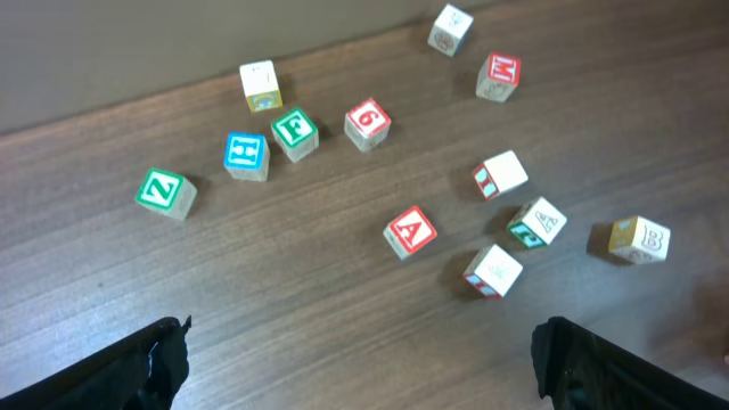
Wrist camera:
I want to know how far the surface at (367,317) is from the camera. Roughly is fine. 30cm
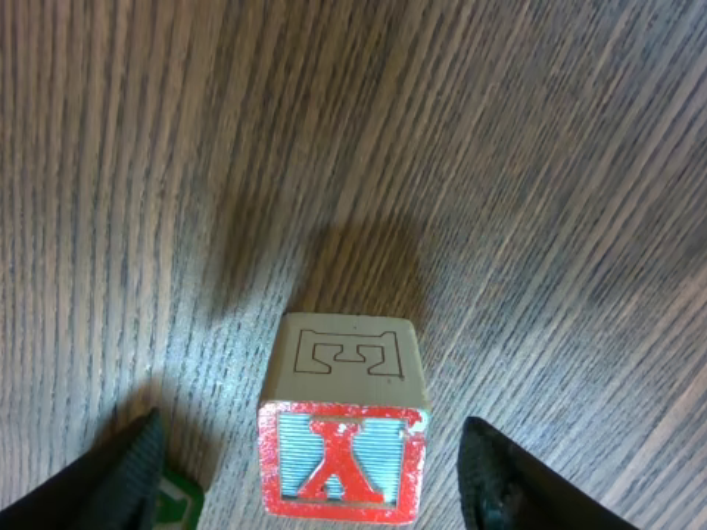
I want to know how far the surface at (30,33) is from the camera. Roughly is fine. 8cm
